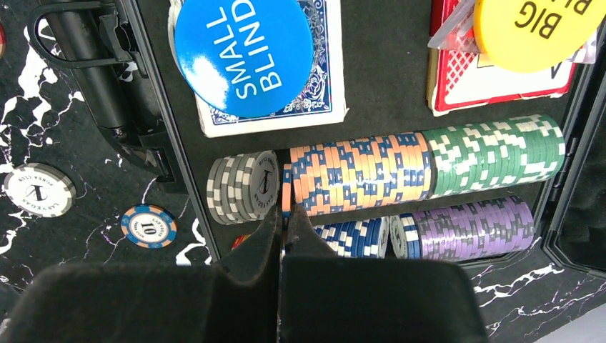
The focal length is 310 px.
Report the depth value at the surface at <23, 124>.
19.0 cm
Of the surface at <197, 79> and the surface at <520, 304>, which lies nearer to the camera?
the surface at <197, 79>
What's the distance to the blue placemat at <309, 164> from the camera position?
not in the image
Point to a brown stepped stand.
not visible
